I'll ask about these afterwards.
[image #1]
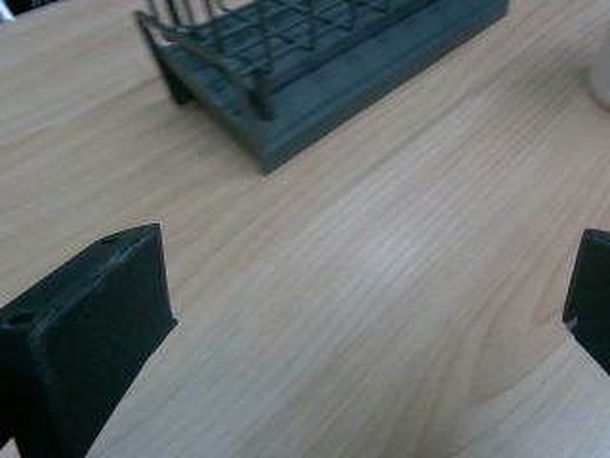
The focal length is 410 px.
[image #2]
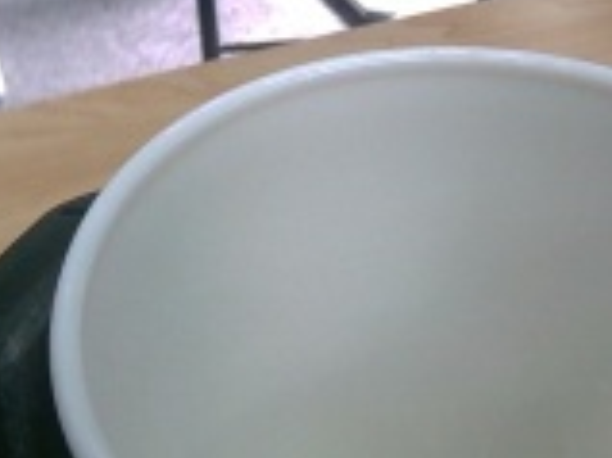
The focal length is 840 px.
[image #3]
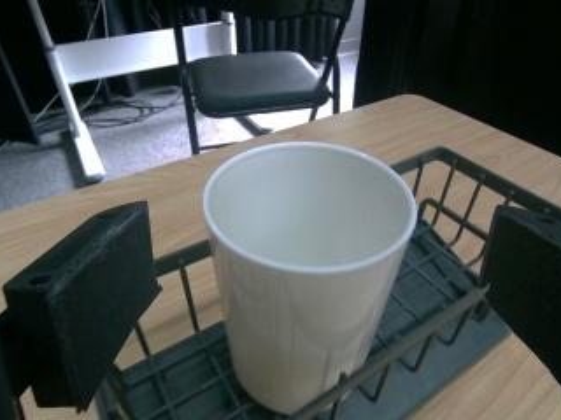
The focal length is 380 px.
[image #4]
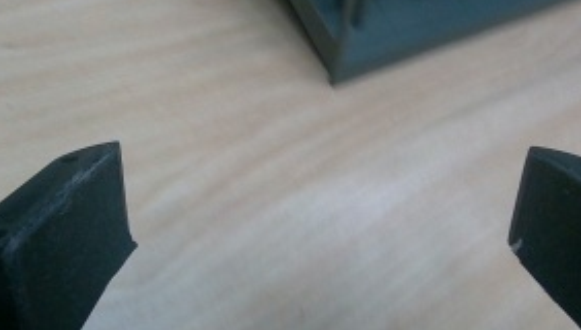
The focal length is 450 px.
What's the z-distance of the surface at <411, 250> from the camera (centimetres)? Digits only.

15.3

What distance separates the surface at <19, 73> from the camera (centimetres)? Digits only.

18.6

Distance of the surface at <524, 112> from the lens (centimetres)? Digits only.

20.0

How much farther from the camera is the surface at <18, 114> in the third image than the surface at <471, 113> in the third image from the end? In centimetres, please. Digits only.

118.5

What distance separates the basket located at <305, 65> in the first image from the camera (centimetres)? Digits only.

23.0

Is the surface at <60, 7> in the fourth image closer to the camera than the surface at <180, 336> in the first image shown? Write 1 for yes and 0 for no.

0

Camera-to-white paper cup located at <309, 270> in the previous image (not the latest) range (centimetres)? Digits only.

10.2

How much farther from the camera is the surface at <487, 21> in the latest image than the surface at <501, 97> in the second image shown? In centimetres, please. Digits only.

13.7

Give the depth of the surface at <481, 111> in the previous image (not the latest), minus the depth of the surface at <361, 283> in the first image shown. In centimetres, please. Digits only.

112.2

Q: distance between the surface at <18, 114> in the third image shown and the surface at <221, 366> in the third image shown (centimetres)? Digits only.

144.2

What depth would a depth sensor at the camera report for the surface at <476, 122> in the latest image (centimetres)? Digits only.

19.3

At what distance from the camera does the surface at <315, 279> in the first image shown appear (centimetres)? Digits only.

17.3

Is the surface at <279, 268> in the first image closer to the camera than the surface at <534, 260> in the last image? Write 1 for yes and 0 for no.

0

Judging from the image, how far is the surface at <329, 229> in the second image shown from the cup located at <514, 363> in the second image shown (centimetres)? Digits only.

3.1

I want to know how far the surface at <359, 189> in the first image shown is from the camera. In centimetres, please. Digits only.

20.2

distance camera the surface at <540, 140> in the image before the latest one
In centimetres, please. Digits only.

115.4

